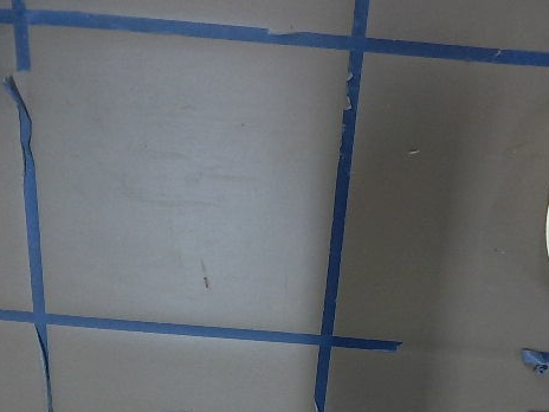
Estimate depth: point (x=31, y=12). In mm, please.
404 mm
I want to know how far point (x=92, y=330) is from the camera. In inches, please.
18.5 in
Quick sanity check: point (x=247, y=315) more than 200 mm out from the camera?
yes
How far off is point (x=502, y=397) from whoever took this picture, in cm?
45.8 cm
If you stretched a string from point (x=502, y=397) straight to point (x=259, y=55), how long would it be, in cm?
34.8 cm
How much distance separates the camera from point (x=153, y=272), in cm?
45.1 cm
